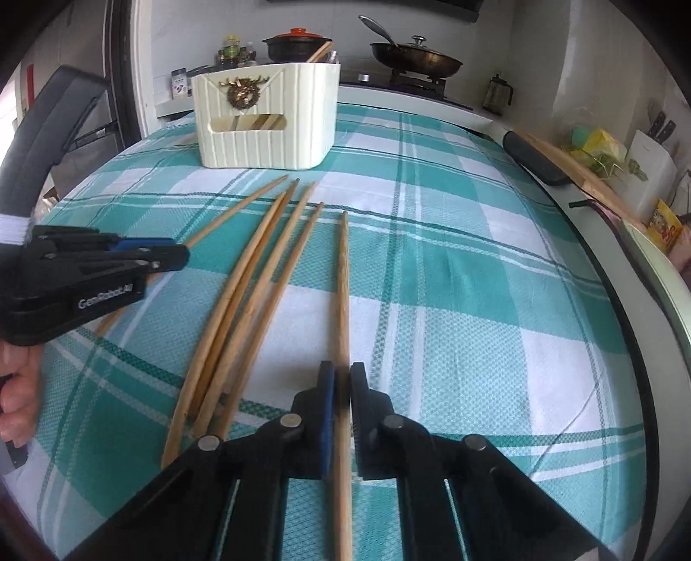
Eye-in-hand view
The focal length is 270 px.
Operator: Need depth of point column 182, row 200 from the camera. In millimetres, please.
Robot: 225 mm
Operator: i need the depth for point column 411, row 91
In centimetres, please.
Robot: 59.3 cm
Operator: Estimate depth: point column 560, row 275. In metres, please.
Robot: 0.197 m
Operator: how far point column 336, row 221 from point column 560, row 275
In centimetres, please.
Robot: 22.7 cm
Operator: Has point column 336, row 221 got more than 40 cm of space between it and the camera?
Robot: no
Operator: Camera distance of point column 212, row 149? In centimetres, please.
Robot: 25.3 cm
